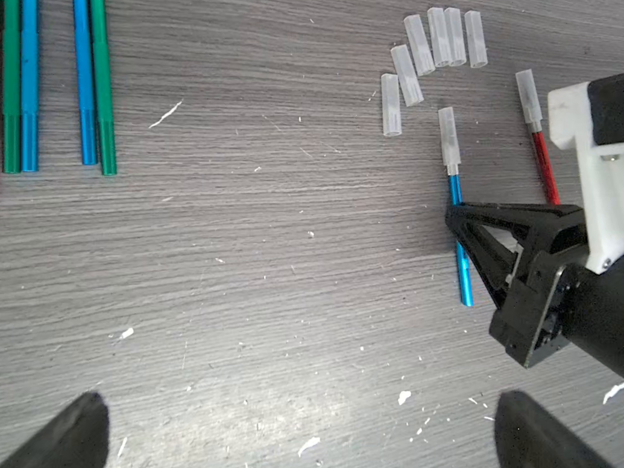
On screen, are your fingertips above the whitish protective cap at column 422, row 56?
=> No.
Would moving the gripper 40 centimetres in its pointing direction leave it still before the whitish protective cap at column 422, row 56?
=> no
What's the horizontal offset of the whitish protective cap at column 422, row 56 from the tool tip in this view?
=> 3.7 inches to the right, more or less.
